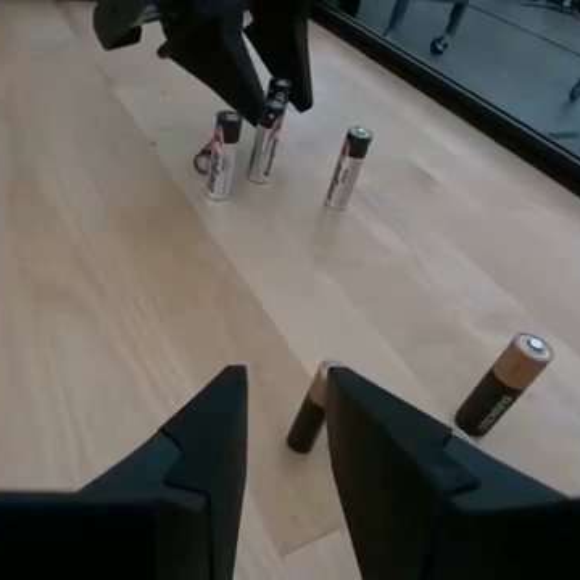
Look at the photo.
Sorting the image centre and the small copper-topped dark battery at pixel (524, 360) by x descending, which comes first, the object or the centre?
the object

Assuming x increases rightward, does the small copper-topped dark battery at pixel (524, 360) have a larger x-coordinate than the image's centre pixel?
yes

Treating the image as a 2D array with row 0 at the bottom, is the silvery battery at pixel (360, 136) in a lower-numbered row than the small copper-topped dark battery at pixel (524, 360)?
no

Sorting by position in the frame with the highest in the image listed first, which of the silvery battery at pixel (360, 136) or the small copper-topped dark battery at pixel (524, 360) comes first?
the silvery battery

